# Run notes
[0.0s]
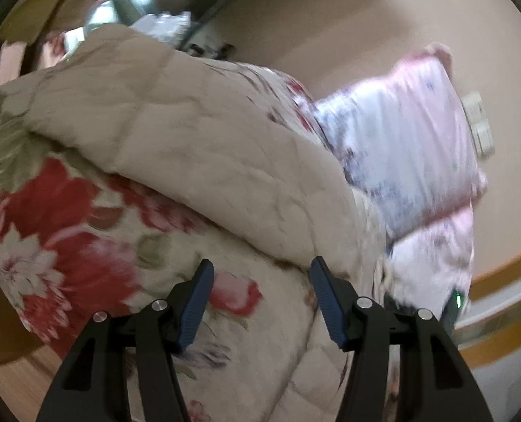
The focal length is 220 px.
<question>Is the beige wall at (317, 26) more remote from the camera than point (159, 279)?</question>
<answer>yes</answer>
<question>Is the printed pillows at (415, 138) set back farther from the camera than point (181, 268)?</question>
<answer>yes</answer>
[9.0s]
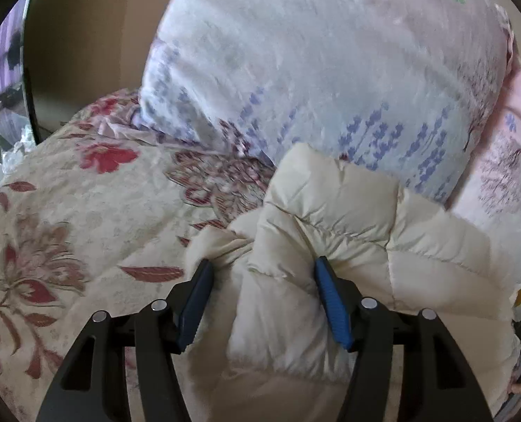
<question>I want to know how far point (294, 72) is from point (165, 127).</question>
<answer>approximately 135 mm</answer>
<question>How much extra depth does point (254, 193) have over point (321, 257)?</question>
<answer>approximately 71 mm</answer>
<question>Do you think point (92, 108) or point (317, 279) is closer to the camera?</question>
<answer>point (317, 279)</answer>
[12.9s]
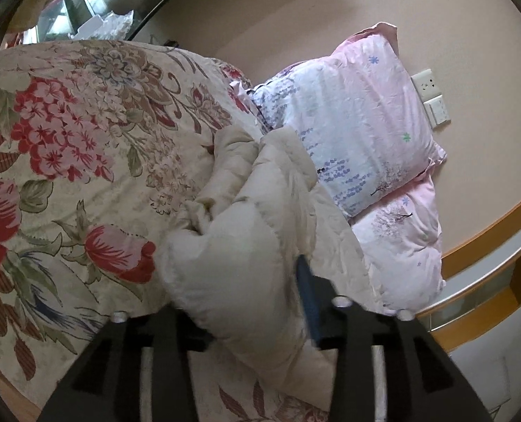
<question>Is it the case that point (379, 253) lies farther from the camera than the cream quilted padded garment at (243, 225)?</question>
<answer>yes</answer>
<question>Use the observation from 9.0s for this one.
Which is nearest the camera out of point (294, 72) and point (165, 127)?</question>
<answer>point (294, 72)</answer>
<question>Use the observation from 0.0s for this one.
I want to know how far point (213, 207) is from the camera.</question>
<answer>approximately 135 mm</answer>
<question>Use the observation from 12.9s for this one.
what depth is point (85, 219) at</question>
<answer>approximately 88 mm</answer>
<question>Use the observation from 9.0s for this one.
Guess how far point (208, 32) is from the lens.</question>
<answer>approximately 125 mm</answer>
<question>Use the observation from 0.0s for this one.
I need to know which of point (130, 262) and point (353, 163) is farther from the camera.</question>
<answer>point (353, 163)</answer>
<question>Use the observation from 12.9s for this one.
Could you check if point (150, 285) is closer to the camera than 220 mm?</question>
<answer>yes</answer>
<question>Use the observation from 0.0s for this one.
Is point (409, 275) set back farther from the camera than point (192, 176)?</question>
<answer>yes</answer>
